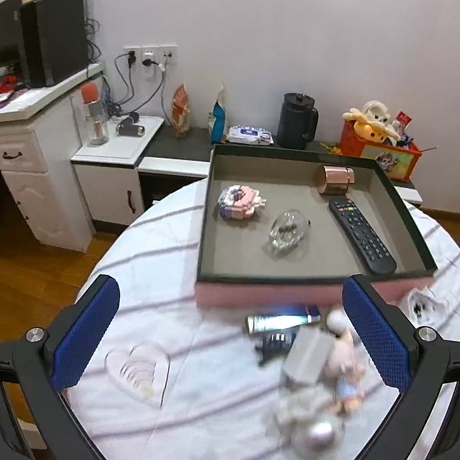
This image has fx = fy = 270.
Query: If you number the objects in this photo along a horizontal line so that the black remote gets a larger number than the silver tube, do you start counting from the right or left?
Result: left
Query: After rotating the image 180 degrees, would the silver tube be shown higher than the black remote?
Result: yes
Query: If the image is read out row by row starting from the top, is the black remote reached before the silver tube?
Result: yes
Query: Assuming grippers parked at each side edge of the image and the closer one picks things up, will the left gripper pick up the black remote?
Result: no
Query: Which way in the image should the copper cylinder near (336, 179) be dragged so it ends up nearer the pastel block toy, right or left?
Result: left
Query: If the pastel block toy and the copper cylinder near (336, 179) were packed in a box in reverse order from how the photo shows them, which side would the copper cylinder near (336, 179) be on, left or right?
Result: left
